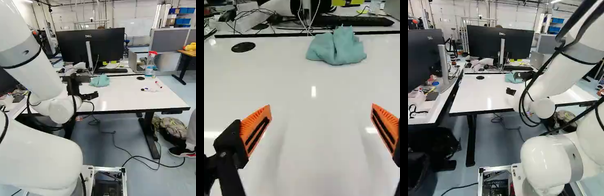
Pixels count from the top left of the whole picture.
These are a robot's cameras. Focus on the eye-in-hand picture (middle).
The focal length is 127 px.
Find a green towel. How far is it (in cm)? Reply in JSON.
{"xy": [337, 47], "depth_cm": 45.5}
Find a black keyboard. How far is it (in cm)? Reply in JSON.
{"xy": [359, 21], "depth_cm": 66.1}
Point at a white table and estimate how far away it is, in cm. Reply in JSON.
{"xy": [311, 107], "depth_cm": 29.0}
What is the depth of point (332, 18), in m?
0.67
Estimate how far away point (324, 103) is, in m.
0.30
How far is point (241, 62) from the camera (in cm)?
42.4
